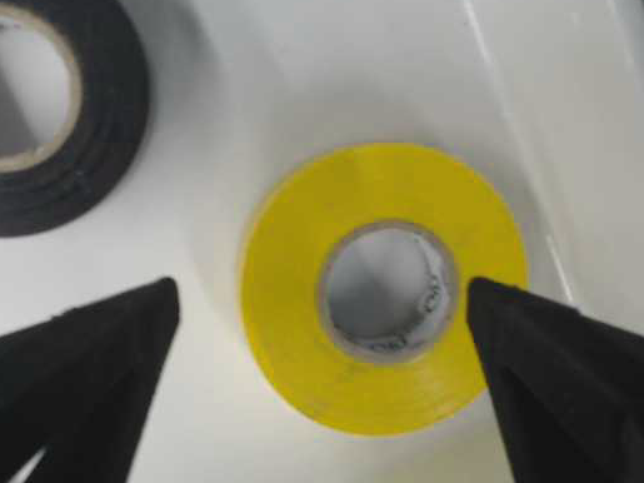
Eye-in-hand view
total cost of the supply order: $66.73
What's the range from the camera to pixel 533,71? (Unit: inches) A rough figure will do. Write numbers in words.
Eight inches
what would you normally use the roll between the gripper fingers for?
wrapping or insulating wires
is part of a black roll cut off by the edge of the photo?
yes, it is
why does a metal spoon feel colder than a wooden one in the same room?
metal conducts heat away from your hand faster than wood does.
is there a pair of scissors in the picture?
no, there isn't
what is distance between pixel 453,273 and pixel 405,96
(Unit: inches) A rough figure will do. Write numbers in words.
Two inches
What distance separates the yellow tape at 385,288 from pixel 186,252? (Unit: inches) A rough figure will do. Write numbers in words.
Two inches
Tell me the distance from the camera to the yellow tape at 385,288. (Unit: inches) A rough figure will do. Write numbers in words.
Eight inches
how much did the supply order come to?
the supply order came to $66.73.
